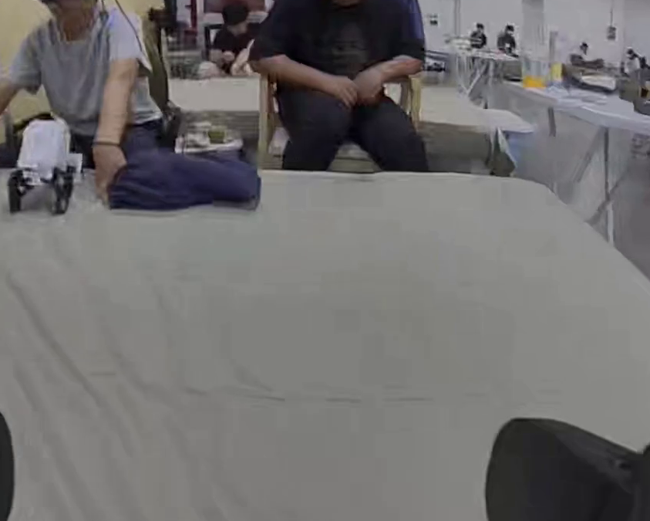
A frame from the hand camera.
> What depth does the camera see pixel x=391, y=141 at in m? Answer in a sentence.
Relative to the camera, pixel x=391, y=141 sits at a depth of 1.372 m.
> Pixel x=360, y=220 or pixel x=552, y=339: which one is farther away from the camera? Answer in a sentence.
Between pixel x=360, y=220 and pixel x=552, y=339, the one lying at greater depth is pixel x=360, y=220.
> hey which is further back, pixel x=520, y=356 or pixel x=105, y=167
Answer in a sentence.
Between pixel x=520, y=356 and pixel x=105, y=167, the one lying at greater depth is pixel x=105, y=167.
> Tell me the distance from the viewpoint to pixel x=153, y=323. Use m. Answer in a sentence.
In this image, the depth of pixel x=153, y=323 is roughly 0.542 m.
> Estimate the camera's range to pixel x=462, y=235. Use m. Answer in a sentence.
The camera is separated from pixel x=462, y=235 by 0.814 m.
